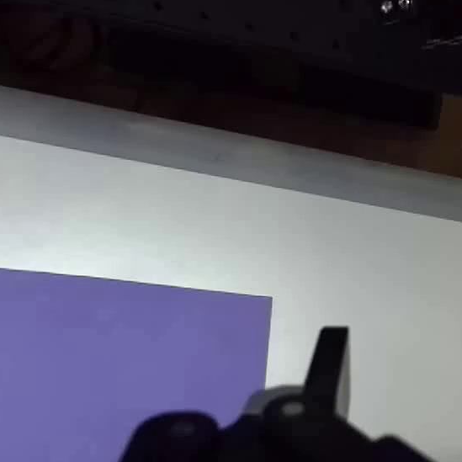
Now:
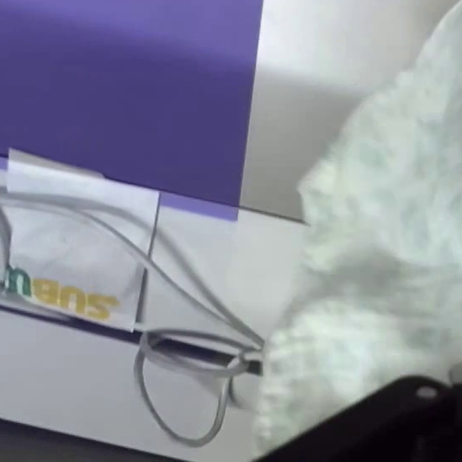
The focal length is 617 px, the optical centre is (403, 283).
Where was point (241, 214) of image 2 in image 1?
out of view
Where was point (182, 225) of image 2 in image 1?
out of view
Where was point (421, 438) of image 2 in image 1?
on the gripper
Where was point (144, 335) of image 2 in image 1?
out of view
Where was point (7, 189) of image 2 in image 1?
out of view
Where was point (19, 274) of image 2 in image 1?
out of view
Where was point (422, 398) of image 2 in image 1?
on the gripper
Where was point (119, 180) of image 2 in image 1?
out of view
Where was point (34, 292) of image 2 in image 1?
out of view
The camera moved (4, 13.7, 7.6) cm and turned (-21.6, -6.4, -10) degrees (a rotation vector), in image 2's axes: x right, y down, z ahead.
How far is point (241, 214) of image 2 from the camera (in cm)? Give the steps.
In image 1: out of view, so can't triangulate
Depth by eye ≈ 55.6 cm
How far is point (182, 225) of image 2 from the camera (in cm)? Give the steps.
In image 1: out of view, so can't triangulate
Depth by eye ≈ 56.3 cm
